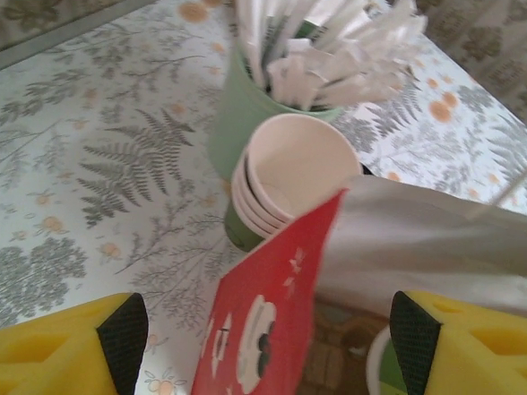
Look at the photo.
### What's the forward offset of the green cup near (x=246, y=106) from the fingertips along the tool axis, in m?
0.216 metres forward.

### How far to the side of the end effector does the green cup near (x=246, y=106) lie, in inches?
About 0.6 inches left, I think.

